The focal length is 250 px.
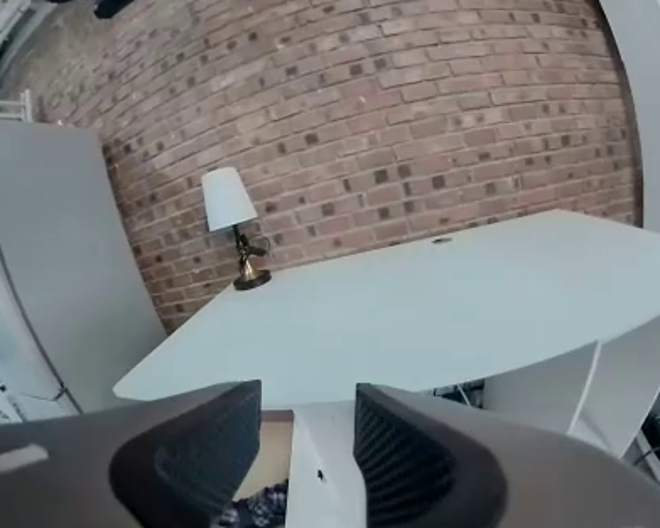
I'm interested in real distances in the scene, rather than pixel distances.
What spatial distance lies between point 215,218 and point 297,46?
1.998ft

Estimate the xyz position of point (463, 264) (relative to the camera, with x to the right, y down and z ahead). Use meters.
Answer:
(0.304, 0.001, 0.553)

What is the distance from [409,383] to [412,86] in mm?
809

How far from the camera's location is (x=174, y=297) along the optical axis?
967 mm

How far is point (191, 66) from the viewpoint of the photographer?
0.683 m

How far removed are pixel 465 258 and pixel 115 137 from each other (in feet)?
4.253

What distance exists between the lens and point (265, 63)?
0.679 meters

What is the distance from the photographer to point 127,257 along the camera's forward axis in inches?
32.22

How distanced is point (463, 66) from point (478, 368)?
0.869 meters

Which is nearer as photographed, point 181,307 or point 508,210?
point 508,210

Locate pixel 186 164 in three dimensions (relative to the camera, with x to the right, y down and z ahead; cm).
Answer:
(-50.8, -35.6, 79.5)

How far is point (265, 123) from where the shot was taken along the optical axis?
2.439 feet

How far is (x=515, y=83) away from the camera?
2.104 ft

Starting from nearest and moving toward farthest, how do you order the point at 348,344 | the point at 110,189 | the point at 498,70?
1. the point at 348,344
2. the point at 498,70
3. the point at 110,189

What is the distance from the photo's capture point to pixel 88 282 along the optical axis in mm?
625

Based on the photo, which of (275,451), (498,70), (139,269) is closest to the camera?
(275,451)

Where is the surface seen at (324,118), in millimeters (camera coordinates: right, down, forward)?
(-11, -450, 730)

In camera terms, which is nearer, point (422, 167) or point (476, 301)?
point (476, 301)

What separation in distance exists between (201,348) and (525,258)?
2.316 ft

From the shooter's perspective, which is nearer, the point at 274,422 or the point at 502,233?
the point at 274,422

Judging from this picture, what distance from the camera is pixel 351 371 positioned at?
325 millimetres

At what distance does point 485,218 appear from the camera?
78.6cm

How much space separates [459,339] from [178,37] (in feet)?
3.980
